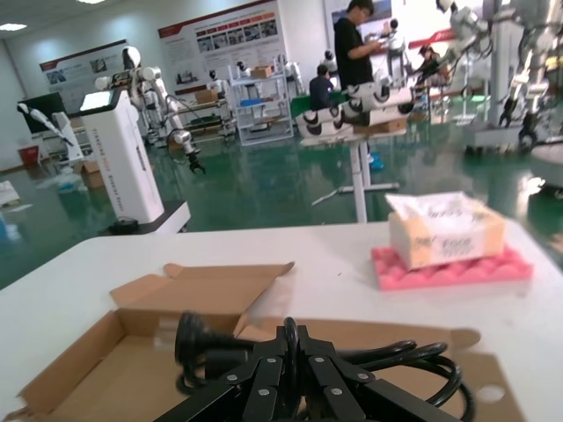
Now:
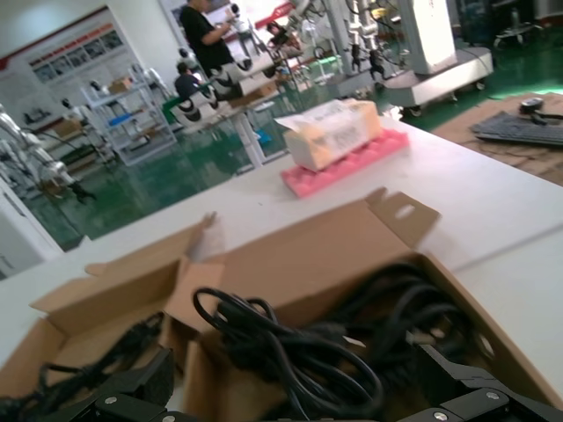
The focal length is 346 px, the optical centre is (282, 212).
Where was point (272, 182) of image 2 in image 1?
[360, 253]
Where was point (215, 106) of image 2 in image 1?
[338, 126]
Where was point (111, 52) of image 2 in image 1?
[264, 38]
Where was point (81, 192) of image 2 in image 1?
[194, 163]
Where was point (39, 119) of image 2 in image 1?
[187, 81]
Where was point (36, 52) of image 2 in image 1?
[205, 24]
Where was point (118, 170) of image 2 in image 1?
[234, 145]
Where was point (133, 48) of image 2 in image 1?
[284, 40]
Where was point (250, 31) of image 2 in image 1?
[401, 49]
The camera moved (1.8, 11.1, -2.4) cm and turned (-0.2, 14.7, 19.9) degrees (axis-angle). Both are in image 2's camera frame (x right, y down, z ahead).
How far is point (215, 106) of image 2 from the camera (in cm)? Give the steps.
Same point in image 1: (338, 126)
Lens distortion: small
Corrected for the turn = (338, 126) rotated by (0.2, -14.7, -19.9) degrees = (217, 126)
Disparity in y = 126 - 106 = 20 px
Pixels from centre = 126 - 212 = -86 px
Depth = (focal length * move down - pixels from centre * move ahead) / disparity = (346 * 11.1 - (-86) * (-2.4)) / 20 = (3840.6 - 206.4) / 20 = 3634.2 / 20 = 181.7 cm
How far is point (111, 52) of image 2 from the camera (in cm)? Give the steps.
Same point in image 1: (264, 38)
Lens distortion: small
Corrected for the turn = (264, 38) rotated by (0.2, -14.7, -19.9) degrees = (109, 58)
Disparity in y = 58 - 52 = 6 px, too small to triangulate
Depth ≈ 513.7 cm
